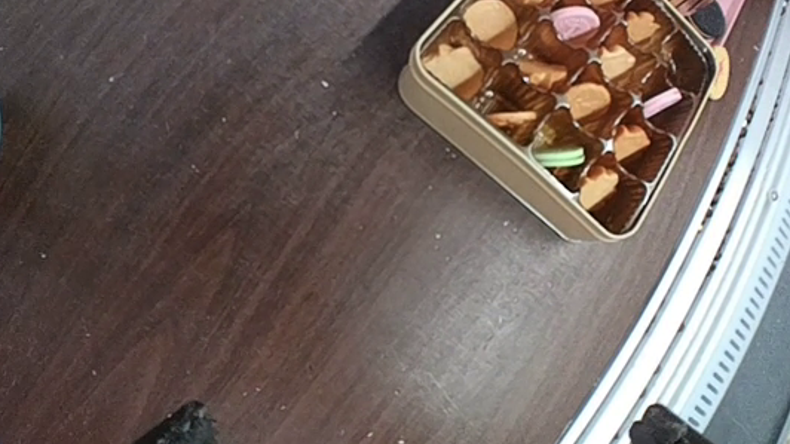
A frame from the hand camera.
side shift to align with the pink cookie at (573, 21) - right 10.2 cm
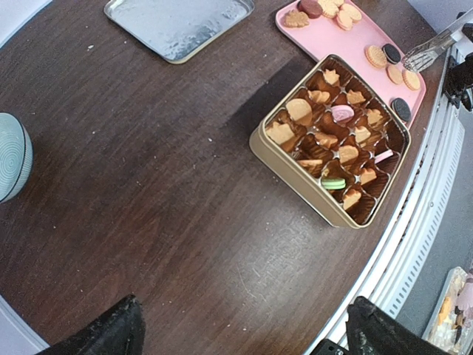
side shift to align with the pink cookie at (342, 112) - right 13.0 cm
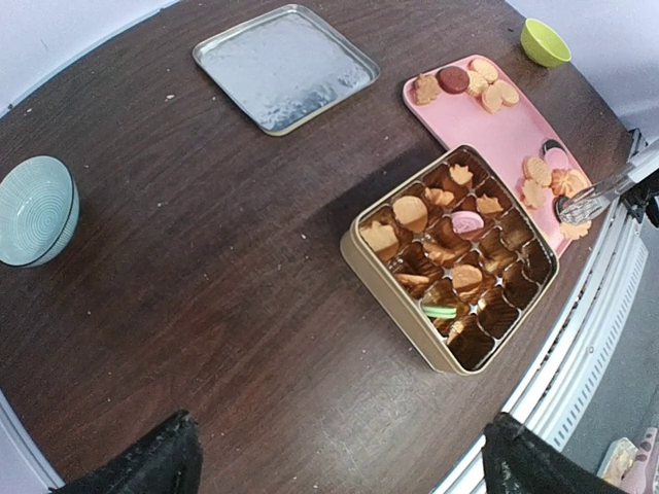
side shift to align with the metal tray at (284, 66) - left 7.3 cm
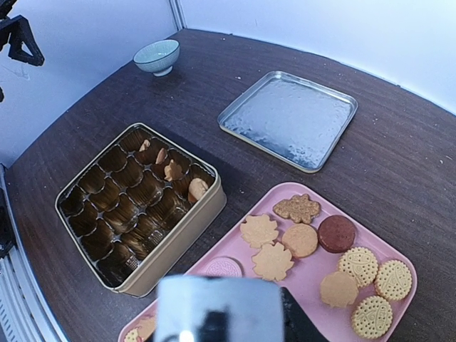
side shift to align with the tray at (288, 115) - right 9.1 cm
